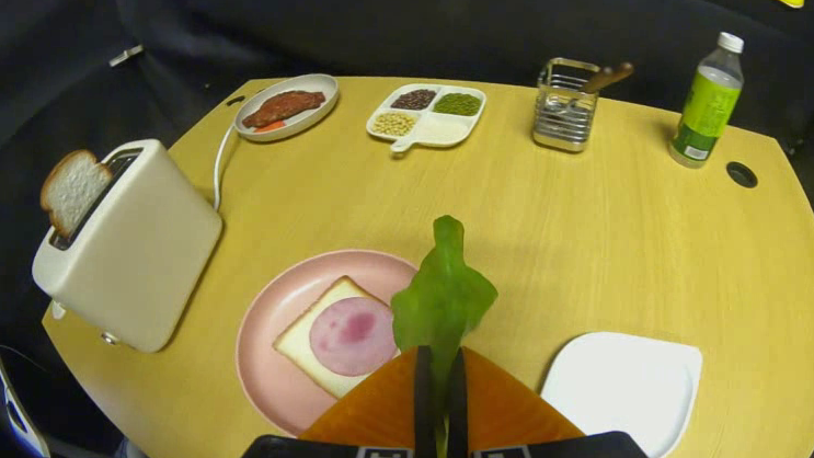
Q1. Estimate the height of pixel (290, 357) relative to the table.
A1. Roughly 21 mm

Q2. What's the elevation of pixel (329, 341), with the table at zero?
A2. Roughly 22 mm

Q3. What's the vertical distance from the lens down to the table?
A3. Roughly 291 mm

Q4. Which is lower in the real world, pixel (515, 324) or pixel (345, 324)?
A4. Pixel (515, 324)

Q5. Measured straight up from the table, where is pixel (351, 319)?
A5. Roughly 22 mm

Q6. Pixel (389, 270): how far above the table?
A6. Roughly 17 mm

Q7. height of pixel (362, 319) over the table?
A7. Roughly 22 mm

